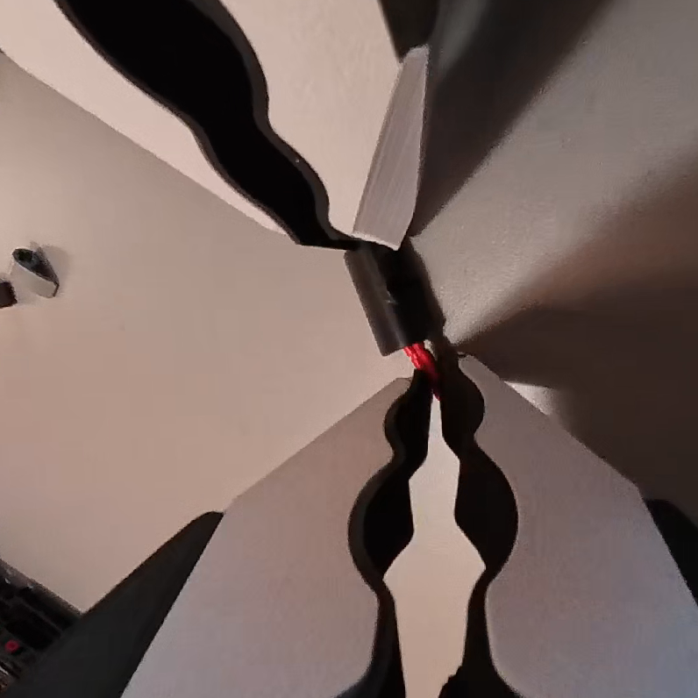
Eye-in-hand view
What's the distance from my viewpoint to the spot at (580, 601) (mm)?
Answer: 74 mm
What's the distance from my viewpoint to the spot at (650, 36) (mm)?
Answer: 114 mm
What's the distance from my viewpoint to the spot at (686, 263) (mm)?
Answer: 117 mm
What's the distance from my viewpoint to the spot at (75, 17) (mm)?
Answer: 97 mm
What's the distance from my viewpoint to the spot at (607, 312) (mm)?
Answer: 128 mm
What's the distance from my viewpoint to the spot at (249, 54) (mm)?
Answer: 93 mm
